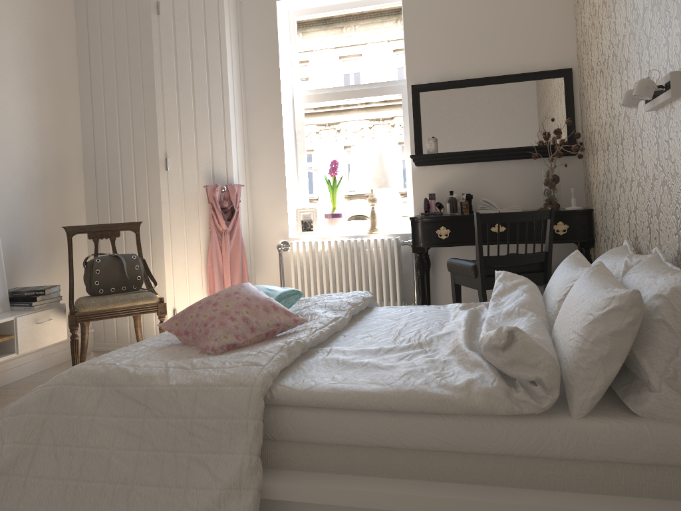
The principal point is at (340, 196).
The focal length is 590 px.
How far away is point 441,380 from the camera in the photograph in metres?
1.48

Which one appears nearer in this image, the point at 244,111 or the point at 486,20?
the point at 486,20

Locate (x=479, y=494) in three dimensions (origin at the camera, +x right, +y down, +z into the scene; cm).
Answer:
(31, 67, 132)

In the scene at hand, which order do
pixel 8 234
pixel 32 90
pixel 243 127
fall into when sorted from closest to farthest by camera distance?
1. pixel 8 234
2. pixel 32 90
3. pixel 243 127

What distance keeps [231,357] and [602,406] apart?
3.23 feet

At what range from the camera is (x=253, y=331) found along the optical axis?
6.24ft

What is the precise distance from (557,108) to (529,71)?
0.31 metres

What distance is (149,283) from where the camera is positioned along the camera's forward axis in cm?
364

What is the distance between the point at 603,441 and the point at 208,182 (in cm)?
325

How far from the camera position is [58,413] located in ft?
5.45

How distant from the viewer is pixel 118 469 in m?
1.53

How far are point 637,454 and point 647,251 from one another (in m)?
1.06

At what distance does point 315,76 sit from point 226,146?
0.96 metres

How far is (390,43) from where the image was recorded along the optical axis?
4.46 metres

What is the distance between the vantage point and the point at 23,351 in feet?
10.2

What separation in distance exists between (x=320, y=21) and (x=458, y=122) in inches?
55.9

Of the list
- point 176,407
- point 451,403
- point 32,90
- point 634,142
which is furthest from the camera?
point 32,90

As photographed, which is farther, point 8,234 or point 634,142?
point 8,234

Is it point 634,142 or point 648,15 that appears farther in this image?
point 634,142

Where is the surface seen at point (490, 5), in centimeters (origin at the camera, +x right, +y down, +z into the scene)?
(102, -129, 398)

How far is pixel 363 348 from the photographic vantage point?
1826 mm

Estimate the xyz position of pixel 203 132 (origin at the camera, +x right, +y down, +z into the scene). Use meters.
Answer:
(-0.96, -0.45, 4.11)

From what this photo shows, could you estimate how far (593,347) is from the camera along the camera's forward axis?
1.36m
